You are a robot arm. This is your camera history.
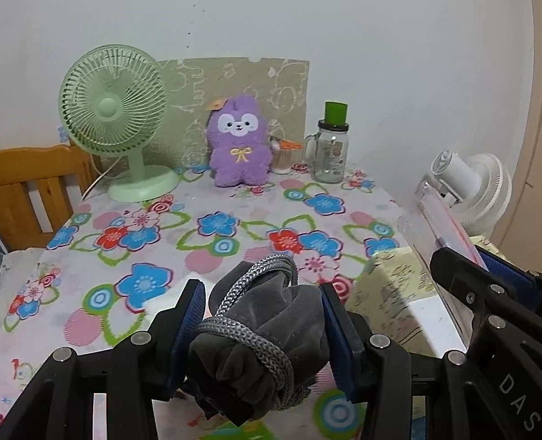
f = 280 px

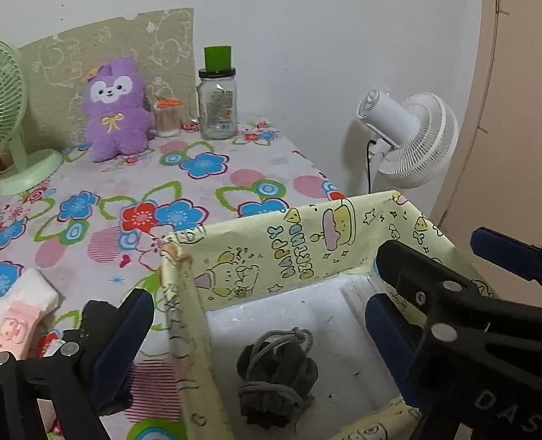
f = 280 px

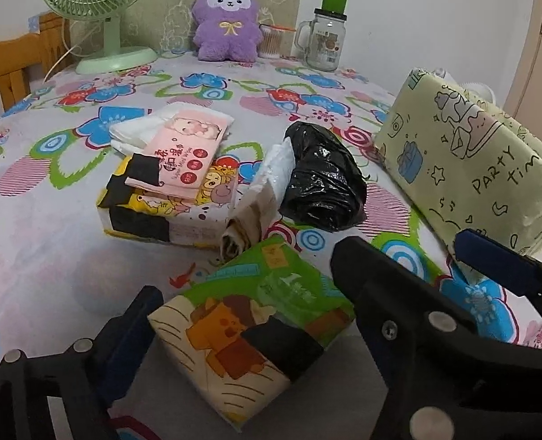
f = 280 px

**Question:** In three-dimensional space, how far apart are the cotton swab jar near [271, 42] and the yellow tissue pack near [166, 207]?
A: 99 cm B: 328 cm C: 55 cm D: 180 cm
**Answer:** C

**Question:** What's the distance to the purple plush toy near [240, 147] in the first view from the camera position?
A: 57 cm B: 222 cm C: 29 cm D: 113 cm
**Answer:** A

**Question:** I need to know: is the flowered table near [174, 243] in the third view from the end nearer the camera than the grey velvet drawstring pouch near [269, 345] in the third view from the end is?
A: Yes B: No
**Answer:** B

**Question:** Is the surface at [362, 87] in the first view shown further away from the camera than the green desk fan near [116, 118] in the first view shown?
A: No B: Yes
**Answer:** B

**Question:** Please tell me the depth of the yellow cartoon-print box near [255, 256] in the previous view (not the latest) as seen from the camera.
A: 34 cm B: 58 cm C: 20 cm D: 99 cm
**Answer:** C

